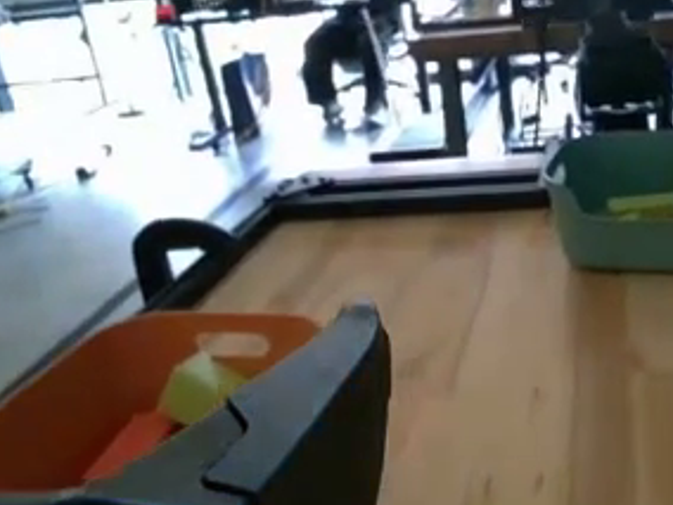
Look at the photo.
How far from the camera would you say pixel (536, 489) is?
~39.0 cm.
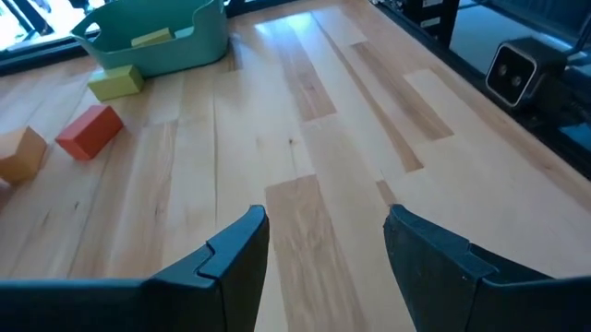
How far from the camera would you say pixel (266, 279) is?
~20.6 cm.
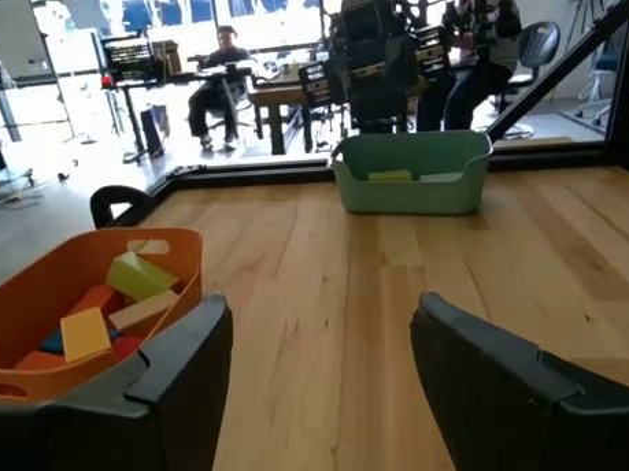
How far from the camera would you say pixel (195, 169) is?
~69.8 cm.
